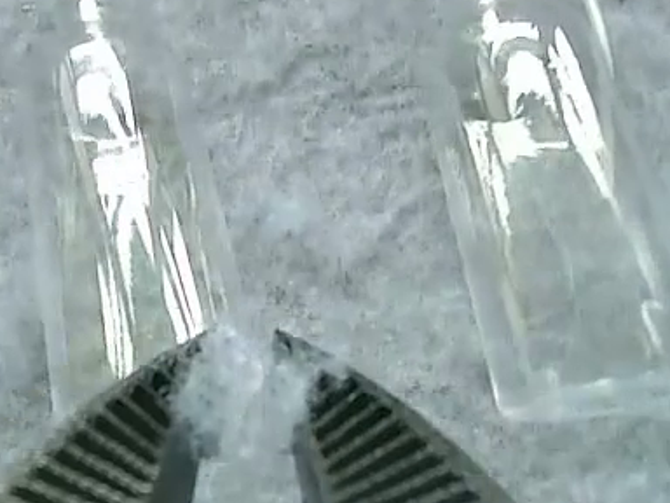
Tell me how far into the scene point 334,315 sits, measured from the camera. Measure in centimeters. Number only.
18.7

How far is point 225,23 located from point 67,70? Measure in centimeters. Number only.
4.7

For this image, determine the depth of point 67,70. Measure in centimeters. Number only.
21.6

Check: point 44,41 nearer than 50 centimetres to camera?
yes

